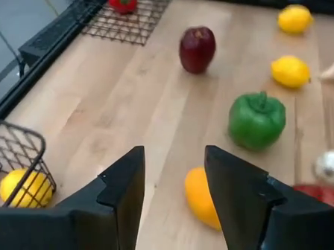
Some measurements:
- wrist-cam vertical offset from the gripper's centerline to the orange at (199, 198): 5.2 inches down
- remaining stroke from the fingertips to the orange at (199, 198): 5.6 inches
- the orange at (199, 198) lateral position vs fingertips: 1.8 inches right
